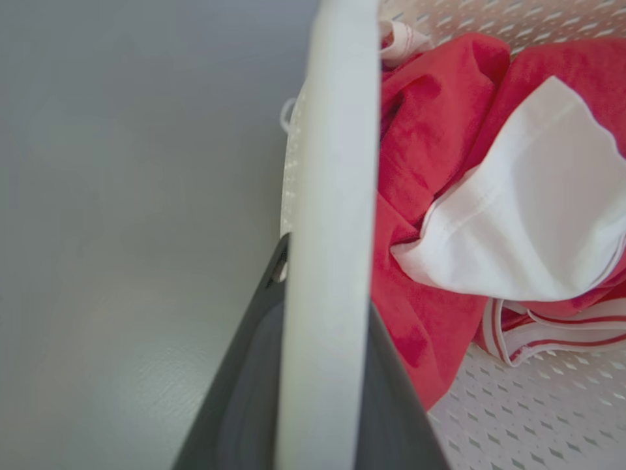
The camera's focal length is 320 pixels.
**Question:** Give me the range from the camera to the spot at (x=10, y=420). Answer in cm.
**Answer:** 14.1 centimetres

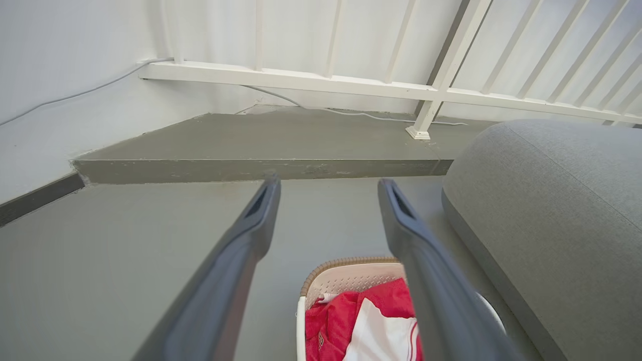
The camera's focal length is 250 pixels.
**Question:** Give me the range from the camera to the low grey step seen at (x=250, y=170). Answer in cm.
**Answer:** 63.3 centimetres

